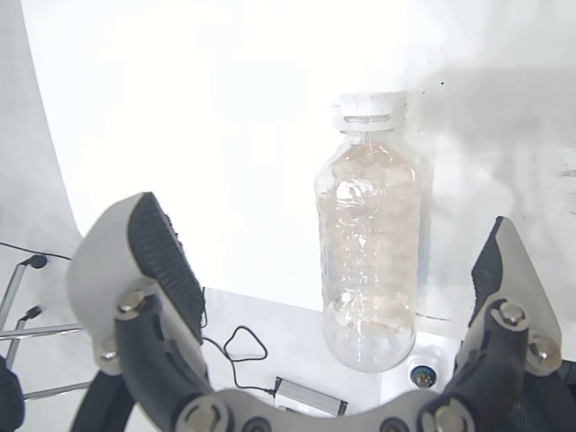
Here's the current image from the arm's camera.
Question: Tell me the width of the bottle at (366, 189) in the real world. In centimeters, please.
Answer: approximately 6.4 cm

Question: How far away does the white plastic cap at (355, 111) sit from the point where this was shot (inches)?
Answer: approximately 7.2 in

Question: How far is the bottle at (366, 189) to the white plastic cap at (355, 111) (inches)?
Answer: approximately 1.8 in

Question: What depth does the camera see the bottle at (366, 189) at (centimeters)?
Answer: approximately 19.2 cm

